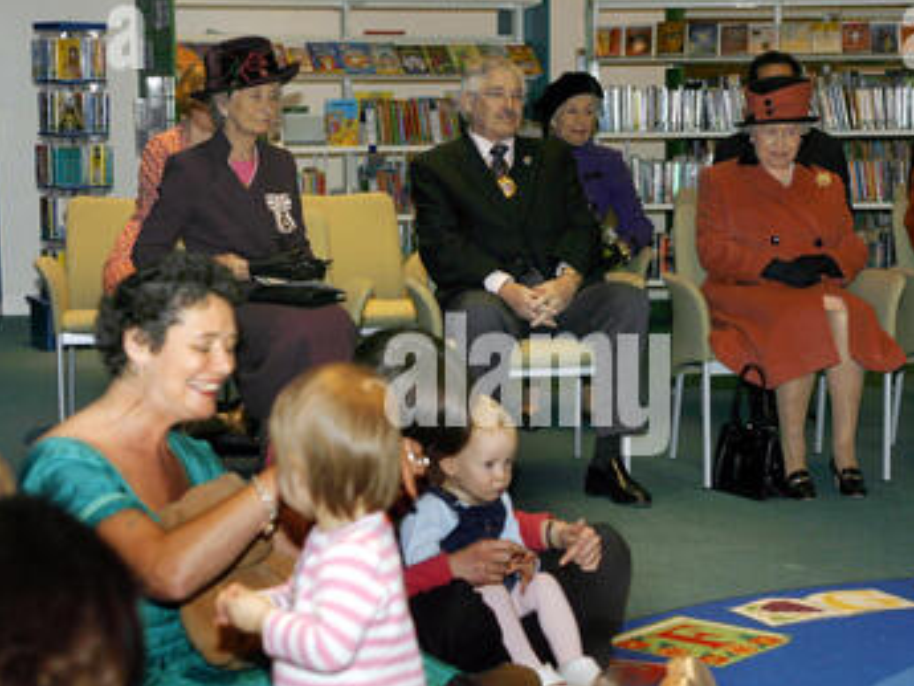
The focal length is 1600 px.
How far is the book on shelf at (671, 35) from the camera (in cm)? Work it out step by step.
Edge pixels: (671, 19), (671, 56)
Actual size: about 24.4 cm
Apparent size = 56 - 19 = 37 px
Distance = focal length * actual size / apparent size = 1600 * 24.4 / 37 = 1055.1 cm
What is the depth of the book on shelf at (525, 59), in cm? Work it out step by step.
Edge pixels: (512, 45), (542, 73)
Actual size: about 26.6 cm
Apparent size = sqrt((542 - 512)^2 + (73 - 45)^2) = 41 px
Distance = focal length * actual size / apparent size = 1600 * 26.6 / 41 = 1038.0 cm
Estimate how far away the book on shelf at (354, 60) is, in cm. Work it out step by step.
Edge pixels: (340, 59), (373, 59)
Actual size: about 21.1 cm
Apparent size = 373 - 340 = 33 px
Distance = focal length * actual size / apparent size = 1600 * 21.1 / 33 = 1023.0 cm
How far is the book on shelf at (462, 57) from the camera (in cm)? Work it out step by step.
Edge pixels: (450, 59), (481, 59)
Actual size: about 19.7 cm
Apparent size = 481 - 450 = 31 px
Distance = focal length * actual size / apparent size = 1600 * 19.7 / 31 = 1016.8 cm
